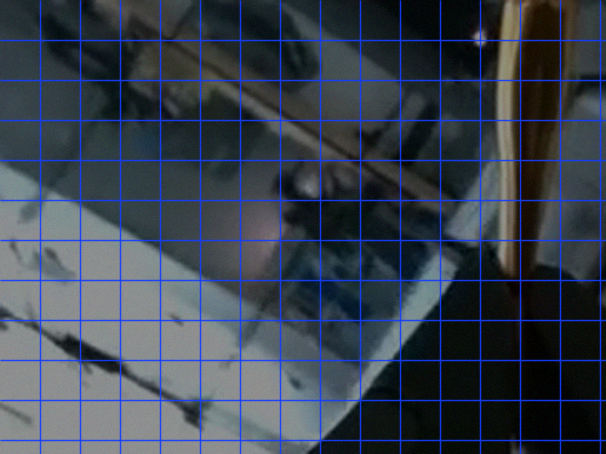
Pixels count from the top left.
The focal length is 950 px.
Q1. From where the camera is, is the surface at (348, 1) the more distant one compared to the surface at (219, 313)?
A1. No.

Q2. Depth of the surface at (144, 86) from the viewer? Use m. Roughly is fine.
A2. 3.5 m.

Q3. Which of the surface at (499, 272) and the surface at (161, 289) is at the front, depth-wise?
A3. The surface at (499, 272).

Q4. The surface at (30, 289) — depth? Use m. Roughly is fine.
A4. 3.8 m.

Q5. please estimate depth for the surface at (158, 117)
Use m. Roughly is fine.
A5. 3.5 m.

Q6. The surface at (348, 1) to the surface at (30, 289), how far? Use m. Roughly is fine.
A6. 1.9 m.

